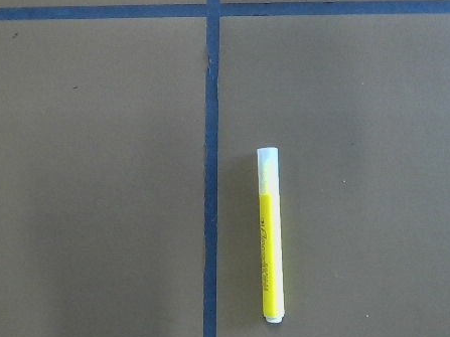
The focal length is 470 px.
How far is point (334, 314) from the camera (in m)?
0.360
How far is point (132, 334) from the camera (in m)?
0.369
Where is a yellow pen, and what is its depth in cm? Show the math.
Location: (268, 155)
Endpoints: (267, 148), (274, 322)
Size in the image = √((274 - 267)² + (322 - 148)²) = 174 px
True size ≈ 13.1 cm
Distance from the camera = focal length × true size / size in the image = 470 × 13.1 / 174 = 35.4 cm
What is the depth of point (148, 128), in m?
0.369
